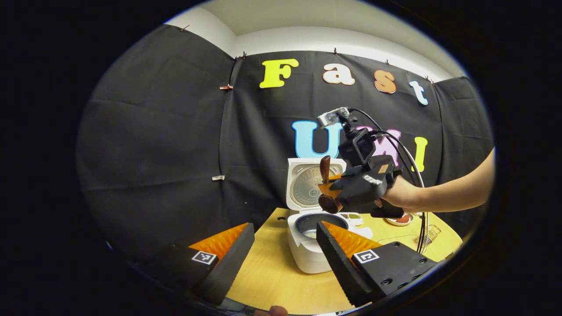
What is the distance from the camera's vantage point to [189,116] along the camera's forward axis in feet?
2.127

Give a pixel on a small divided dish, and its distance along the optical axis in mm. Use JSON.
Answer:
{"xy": [353, 216], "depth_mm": 714}

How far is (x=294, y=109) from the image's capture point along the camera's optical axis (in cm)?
87.3

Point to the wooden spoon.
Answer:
(326, 168)

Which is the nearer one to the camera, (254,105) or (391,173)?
(391,173)

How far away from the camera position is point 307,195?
0.549m

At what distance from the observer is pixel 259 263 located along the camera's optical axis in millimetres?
381

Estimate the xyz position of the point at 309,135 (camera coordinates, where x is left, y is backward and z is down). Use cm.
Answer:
(-18.3, -87.1, -17.8)

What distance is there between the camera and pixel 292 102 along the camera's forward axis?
34.26 inches

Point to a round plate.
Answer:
[398,218]

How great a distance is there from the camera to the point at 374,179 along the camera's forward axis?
0.183m

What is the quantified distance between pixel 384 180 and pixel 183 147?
84.2cm

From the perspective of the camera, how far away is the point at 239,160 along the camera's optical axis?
947mm

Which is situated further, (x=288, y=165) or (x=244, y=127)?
(x=244, y=127)

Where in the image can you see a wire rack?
[432,235]

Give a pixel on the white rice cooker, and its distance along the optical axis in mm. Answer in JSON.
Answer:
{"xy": [309, 252], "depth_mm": 293}

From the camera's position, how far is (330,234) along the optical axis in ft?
0.364

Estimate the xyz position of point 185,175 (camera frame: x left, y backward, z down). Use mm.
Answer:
(535, -653, 95)

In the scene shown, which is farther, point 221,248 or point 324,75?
point 324,75

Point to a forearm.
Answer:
(456,195)

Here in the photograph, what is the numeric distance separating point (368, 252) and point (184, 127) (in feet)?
2.838

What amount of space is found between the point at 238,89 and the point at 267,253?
3.816 ft

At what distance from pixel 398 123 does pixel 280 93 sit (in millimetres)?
895
